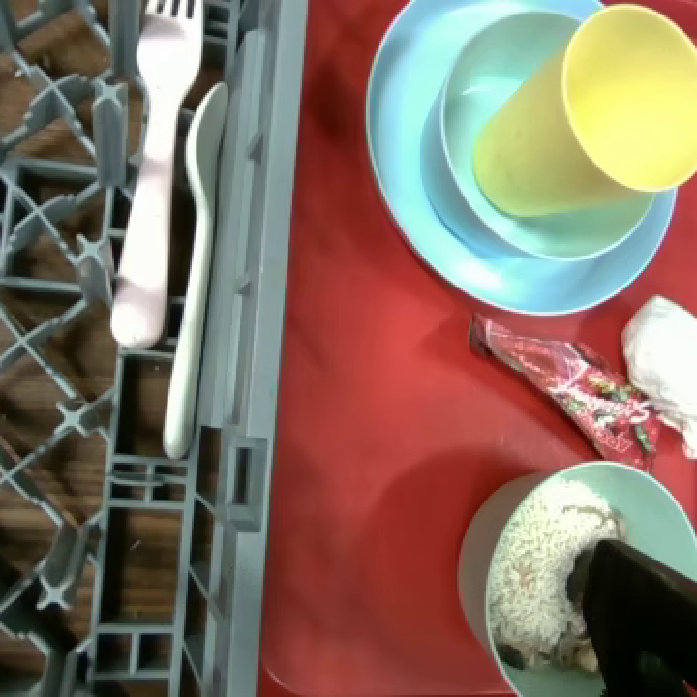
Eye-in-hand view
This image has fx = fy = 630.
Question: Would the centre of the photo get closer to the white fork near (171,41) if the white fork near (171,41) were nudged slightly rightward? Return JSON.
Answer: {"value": "yes"}

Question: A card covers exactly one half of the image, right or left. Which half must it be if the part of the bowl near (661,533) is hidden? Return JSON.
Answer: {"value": "right"}

